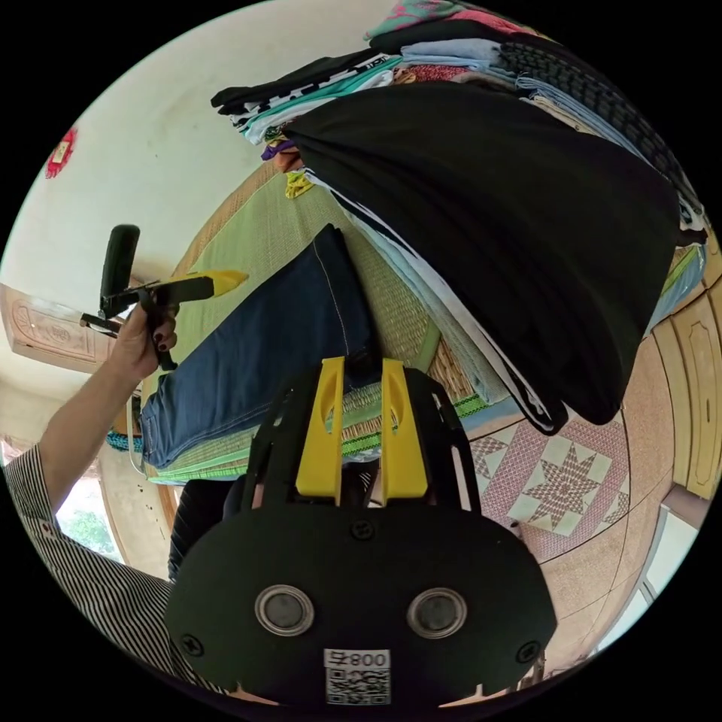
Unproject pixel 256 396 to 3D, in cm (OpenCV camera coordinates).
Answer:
(-20.2, 4.9, 35.7)

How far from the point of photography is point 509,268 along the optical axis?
0.313 ft

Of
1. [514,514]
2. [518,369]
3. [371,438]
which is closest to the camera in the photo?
[518,369]

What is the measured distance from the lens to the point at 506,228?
8.9 centimetres

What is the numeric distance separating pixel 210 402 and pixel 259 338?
0.764 feet

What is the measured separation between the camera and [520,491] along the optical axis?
0.725 meters

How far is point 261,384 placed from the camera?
357 millimetres

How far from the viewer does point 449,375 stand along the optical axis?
0.238 meters

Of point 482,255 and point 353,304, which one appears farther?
point 353,304

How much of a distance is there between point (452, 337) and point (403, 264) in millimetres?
113

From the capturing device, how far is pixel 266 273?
44.0 cm

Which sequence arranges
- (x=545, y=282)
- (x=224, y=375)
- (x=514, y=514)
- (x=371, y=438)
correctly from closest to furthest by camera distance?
(x=545, y=282), (x=371, y=438), (x=224, y=375), (x=514, y=514)

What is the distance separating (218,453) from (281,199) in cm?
72.6

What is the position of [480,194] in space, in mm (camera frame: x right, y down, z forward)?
(69, -106, 91)

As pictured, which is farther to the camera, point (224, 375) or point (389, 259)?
point (224, 375)

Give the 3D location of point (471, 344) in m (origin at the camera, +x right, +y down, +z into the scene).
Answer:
(0.097, -0.024, 0.181)

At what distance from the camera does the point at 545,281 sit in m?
0.085

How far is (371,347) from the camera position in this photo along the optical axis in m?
0.273

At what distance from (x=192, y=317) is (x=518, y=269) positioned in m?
0.931

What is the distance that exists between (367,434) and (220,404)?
0.364 meters

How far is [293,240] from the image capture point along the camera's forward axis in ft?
1.376

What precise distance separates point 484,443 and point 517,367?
89.5 cm

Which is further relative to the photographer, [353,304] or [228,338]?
[228,338]
